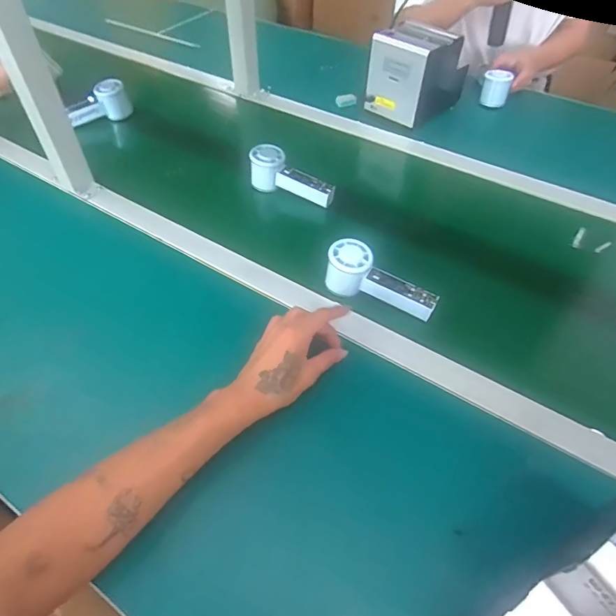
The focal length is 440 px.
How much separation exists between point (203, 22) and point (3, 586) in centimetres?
143.5

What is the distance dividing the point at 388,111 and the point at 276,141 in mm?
282

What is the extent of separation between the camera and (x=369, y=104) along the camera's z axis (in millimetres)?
892

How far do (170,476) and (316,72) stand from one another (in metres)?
0.970

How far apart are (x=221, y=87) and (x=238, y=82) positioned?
144 millimetres

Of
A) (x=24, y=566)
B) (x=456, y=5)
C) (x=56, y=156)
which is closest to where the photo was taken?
(x=24, y=566)

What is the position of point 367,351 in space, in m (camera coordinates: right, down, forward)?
(0.071, 0.053, 0.534)

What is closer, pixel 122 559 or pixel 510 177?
pixel 122 559

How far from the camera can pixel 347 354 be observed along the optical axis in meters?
0.532

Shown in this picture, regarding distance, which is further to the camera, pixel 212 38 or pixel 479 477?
pixel 212 38

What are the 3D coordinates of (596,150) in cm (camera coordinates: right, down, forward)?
(58.1, -31.8, 89.0)

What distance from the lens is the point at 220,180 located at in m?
1.072

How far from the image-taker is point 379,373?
0.531 m

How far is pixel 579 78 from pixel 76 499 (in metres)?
2.471

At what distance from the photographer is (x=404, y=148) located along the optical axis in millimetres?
882

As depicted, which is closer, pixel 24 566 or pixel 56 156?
pixel 24 566

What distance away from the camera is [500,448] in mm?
473

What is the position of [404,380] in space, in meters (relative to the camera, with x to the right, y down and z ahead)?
(0.116, 0.087, 0.528)

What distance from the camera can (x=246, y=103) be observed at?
0.998 metres

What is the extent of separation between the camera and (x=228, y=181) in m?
1.071

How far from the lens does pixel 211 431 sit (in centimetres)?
41.9

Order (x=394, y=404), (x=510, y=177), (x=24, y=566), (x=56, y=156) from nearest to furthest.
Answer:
1. (x=24, y=566)
2. (x=394, y=404)
3. (x=56, y=156)
4. (x=510, y=177)

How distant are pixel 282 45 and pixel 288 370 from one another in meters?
0.821
